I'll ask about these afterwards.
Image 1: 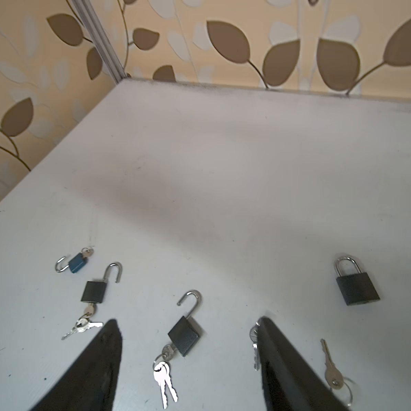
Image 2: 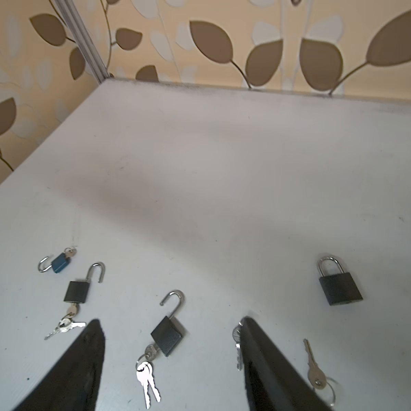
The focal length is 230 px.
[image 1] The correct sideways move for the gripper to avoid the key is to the left.
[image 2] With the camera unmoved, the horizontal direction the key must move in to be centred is left.
